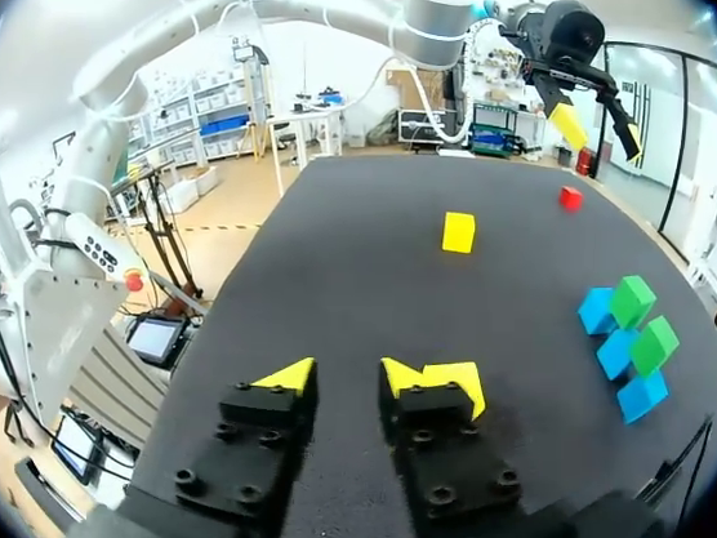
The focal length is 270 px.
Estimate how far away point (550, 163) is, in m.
3.258
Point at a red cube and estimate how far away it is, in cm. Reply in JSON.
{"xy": [571, 198], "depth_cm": 34.3}
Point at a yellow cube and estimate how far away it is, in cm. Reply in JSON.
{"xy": [459, 226], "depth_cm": 25.7}
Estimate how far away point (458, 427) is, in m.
0.068
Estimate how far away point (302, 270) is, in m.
0.259
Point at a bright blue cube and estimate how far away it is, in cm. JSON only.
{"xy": [588, 310], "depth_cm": 17.1}
